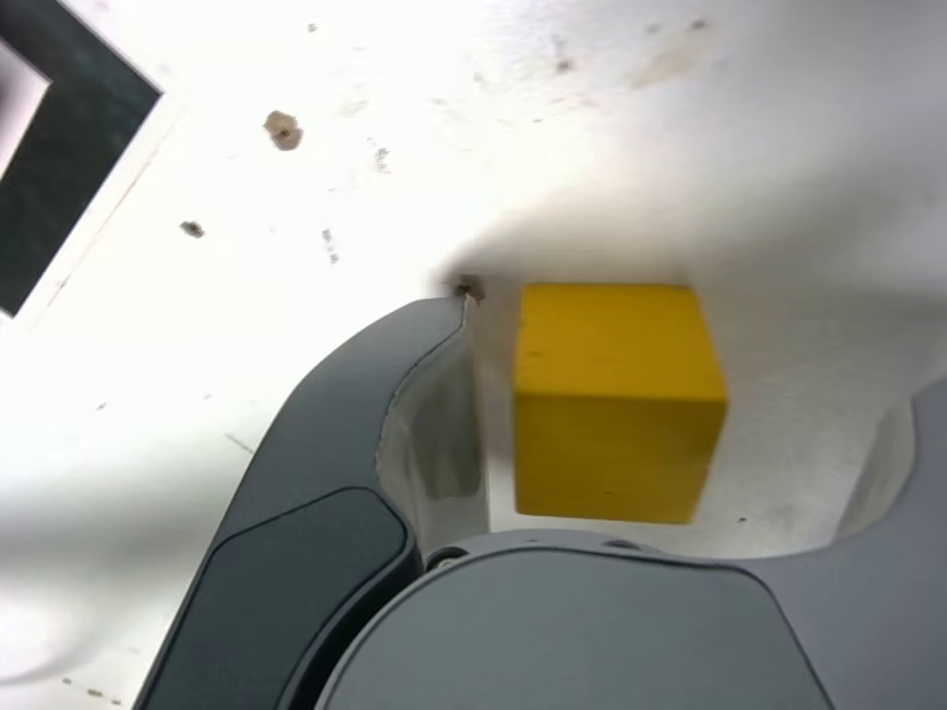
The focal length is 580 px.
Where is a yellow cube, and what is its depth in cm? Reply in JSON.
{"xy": [616, 401], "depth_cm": 10.8}
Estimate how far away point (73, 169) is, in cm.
13.8
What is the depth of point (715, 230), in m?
0.127
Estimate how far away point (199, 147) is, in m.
0.130
